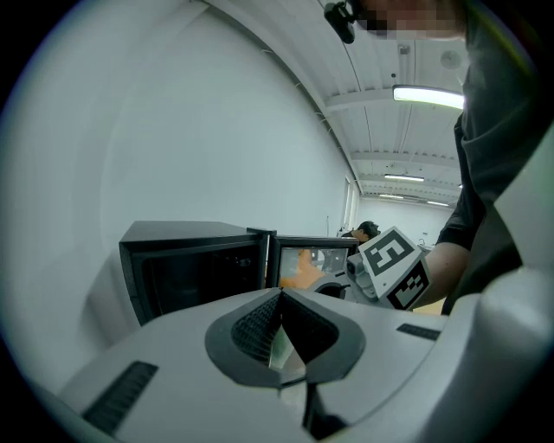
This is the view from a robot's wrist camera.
| camera depth of point (331,215) | 99.7 inches |
| front-most of point (261,145), point (211,311) | point (211,311) |
| point (231,316) distance from lens | 2.5 inches |
